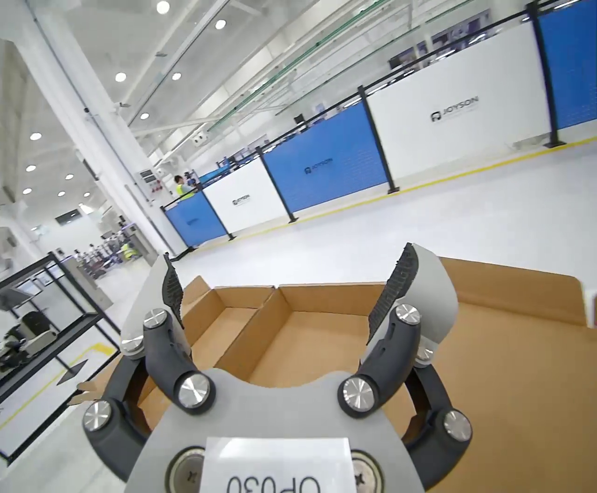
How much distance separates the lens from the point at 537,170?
1.622 metres

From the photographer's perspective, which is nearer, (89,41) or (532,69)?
(532,69)

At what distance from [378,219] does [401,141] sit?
848mm

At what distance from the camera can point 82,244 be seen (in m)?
3.623

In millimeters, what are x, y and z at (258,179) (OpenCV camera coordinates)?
(-518, -641, 2836)

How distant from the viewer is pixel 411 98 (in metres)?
2.046

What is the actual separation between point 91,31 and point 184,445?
4.358 m

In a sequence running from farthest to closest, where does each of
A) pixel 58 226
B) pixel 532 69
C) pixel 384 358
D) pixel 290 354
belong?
pixel 58 226 → pixel 532 69 → pixel 290 354 → pixel 384 358

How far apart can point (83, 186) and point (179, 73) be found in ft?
9.156

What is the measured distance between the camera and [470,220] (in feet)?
4.939

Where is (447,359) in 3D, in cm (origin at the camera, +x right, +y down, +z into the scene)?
(15.8, 14.0, 23.1)

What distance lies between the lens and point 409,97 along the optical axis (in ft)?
6.713

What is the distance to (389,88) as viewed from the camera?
6.727ft

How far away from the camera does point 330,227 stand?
2.392 m

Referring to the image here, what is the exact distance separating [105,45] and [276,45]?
109.32 inches

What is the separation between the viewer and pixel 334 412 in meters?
0.054

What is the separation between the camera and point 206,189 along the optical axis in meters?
3.141

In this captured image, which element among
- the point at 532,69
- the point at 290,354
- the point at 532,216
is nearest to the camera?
the point at 290,354

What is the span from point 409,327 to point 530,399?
0.234 metres

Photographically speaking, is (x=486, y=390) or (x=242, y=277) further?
(x=242, y=277)

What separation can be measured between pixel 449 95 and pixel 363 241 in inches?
59.75

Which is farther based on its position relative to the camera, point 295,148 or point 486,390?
point 295,148

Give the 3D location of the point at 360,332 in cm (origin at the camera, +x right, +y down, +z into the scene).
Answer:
(9.7, 16.2, 35.2)
